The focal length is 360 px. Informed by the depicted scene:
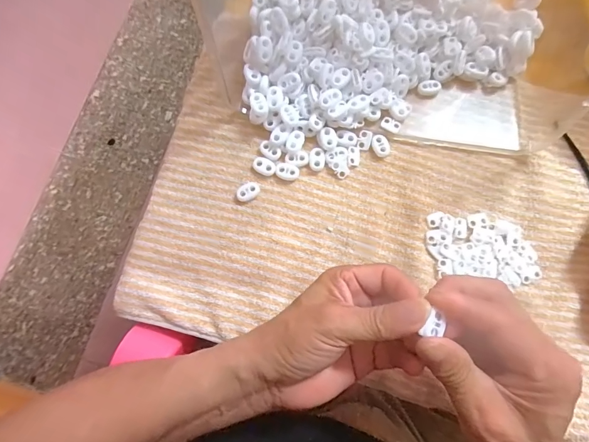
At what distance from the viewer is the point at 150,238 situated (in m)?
0.34

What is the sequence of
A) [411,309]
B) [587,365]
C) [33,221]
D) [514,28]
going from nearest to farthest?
[411,309], [587,365], [514,28], [33,221]

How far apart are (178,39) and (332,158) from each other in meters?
0.89

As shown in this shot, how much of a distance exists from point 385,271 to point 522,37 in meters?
0.26

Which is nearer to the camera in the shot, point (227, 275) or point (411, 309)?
point (411, 309)

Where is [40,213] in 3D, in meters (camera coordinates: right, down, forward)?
(-0.599, -0.018, 0.874)

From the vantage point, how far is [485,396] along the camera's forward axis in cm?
20.1

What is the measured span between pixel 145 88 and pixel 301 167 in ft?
2.56

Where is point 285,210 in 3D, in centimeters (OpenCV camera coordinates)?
(-0.8, -1.0, 33.8)

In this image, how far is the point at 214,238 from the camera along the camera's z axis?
336mm

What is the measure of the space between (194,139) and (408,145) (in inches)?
8.26

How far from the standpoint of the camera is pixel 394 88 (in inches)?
13.33

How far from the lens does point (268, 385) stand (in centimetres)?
24.0

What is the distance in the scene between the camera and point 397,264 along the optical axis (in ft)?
1.05

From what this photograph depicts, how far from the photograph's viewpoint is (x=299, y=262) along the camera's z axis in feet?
1.07

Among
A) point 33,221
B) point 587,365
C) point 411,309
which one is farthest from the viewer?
point 33,221

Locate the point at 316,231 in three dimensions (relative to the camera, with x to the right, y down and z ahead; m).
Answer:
(0.021, 0.010, 0.332)

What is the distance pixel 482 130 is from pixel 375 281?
0.20m

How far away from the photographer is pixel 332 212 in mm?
335

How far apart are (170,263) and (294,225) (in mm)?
117

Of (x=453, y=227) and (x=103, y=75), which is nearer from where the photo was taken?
(x=453, y=227)

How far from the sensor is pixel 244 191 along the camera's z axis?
1.111 feet

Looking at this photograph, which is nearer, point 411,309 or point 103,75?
point 411,309
